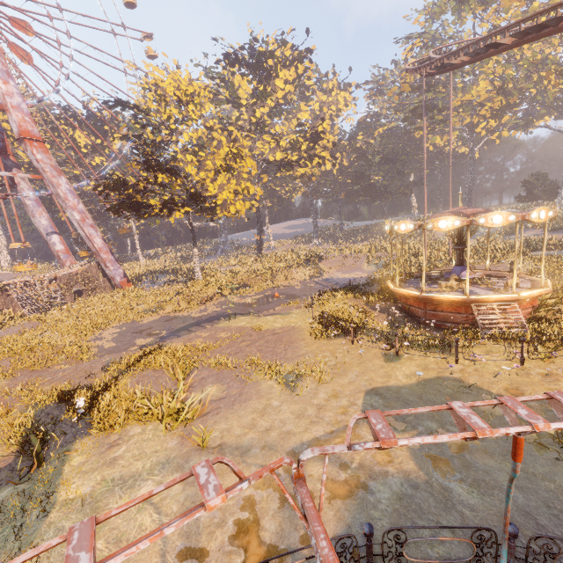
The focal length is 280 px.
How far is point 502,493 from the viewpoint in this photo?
542 cm

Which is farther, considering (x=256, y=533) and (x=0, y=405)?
(x=0, y=405)

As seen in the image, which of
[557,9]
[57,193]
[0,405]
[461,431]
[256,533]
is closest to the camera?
[461,431]

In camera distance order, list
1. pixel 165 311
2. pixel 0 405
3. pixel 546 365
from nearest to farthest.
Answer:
1. pixel 546 365
2. pixel 0 405
3. pixel 165 311

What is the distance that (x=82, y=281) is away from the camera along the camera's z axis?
29.7m

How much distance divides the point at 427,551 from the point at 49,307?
30696mm

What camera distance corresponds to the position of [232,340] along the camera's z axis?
47.0 feet

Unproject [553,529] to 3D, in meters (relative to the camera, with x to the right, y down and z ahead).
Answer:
(4.58, 4.17, 4.74)

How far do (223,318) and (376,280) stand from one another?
12049mm

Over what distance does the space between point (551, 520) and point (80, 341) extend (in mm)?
22096

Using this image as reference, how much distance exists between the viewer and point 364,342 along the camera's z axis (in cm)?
1259

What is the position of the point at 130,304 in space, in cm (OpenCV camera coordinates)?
(-1330, 205, 2481)

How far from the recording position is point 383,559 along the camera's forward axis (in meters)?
4.25

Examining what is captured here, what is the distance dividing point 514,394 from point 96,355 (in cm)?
1856

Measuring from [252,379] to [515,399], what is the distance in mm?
9487

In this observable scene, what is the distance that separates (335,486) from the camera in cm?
592

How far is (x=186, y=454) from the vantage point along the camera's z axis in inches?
278

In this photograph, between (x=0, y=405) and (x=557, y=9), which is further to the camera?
(x=557, y=9)

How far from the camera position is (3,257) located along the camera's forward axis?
2093 inches

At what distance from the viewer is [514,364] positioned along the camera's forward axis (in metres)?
9.05

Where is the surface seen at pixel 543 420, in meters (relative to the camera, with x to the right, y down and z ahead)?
(1.38, 0.73, 1.49)

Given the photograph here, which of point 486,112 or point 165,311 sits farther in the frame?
point 486,112

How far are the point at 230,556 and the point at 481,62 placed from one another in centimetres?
5382
